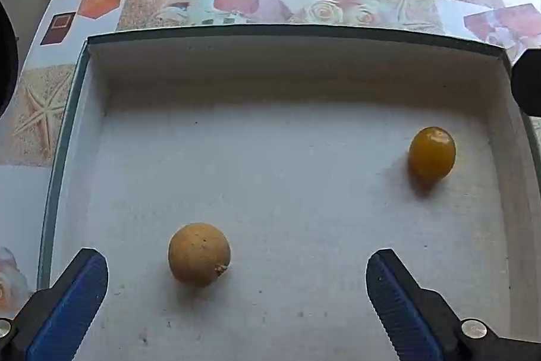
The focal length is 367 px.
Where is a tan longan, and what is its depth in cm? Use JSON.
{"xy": [199, 255], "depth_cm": 12.7}
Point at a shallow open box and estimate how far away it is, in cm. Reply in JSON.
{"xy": [293, 56], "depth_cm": 16.6}
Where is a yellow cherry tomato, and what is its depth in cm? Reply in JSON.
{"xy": [431, 155], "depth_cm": 14.3}
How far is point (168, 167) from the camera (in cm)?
16.5
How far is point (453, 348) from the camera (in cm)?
6.2
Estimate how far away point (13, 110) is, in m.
0.19
